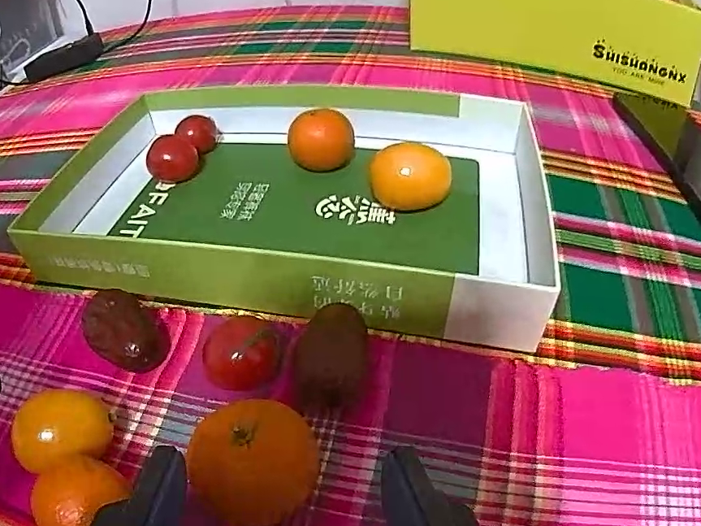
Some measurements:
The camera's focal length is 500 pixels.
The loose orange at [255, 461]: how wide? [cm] Something like 3.9 cm.
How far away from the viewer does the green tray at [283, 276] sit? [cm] Roughly 18.6 cm from the viewpoint.
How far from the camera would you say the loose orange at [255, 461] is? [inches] Maybe 5.4 in.
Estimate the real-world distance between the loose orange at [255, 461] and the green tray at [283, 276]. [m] Estimated: 0.076 m.
